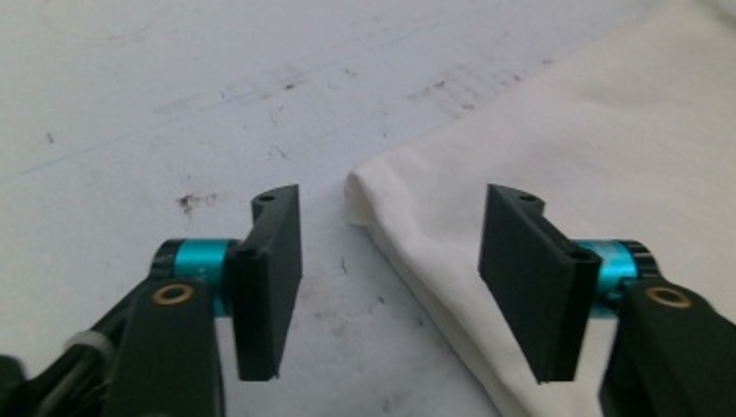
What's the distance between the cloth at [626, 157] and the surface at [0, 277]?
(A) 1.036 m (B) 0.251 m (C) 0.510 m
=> (B)
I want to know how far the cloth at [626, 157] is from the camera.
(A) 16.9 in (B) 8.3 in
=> (B)
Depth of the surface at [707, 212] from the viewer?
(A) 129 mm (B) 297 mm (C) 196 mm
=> (C)
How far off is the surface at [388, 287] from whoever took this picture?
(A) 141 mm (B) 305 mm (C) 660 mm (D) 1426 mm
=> (A)
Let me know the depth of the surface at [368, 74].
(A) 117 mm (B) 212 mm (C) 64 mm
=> (B)
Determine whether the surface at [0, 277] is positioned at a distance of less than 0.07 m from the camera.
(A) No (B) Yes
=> (A)
